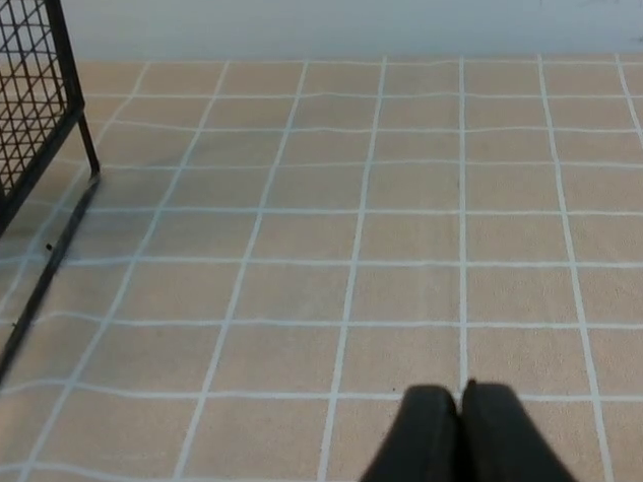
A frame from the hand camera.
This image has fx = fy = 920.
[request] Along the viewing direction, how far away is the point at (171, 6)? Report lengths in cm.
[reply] 63.8 centimeters
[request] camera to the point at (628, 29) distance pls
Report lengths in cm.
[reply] 60.1 centimeters
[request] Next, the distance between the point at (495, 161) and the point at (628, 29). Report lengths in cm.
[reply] 18.1 centimeters
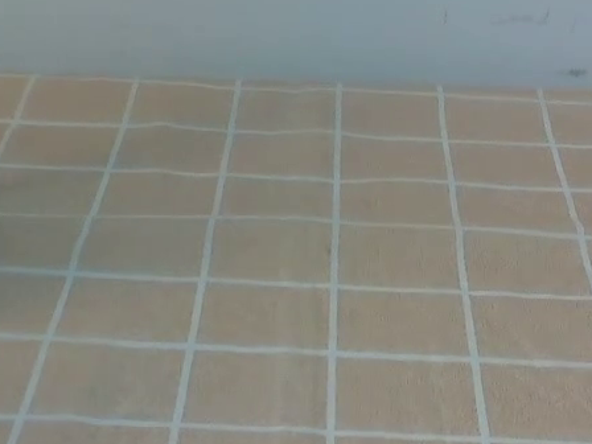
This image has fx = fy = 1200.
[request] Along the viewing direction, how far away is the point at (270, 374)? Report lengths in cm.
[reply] 41.7 centimeters
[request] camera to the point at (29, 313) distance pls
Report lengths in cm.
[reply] 44.5 centimeters
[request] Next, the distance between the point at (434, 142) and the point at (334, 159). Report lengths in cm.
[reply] 5.1 centimeters
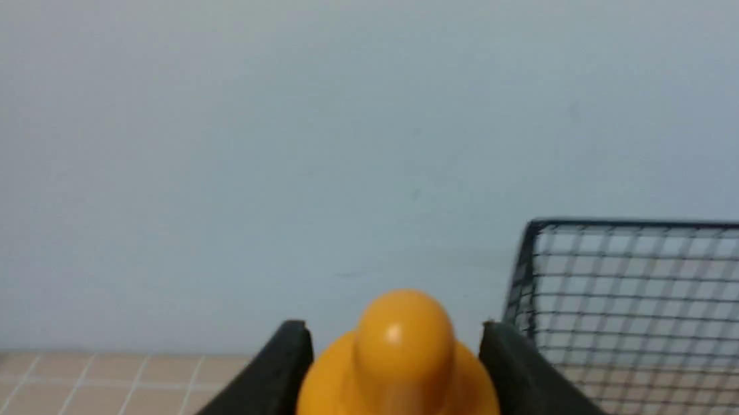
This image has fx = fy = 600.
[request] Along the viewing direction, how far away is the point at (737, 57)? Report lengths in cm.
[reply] 37.3 centimeters
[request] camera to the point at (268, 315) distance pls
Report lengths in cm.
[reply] 52.7 centimeters
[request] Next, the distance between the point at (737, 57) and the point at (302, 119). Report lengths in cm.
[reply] 28.1 centimeters
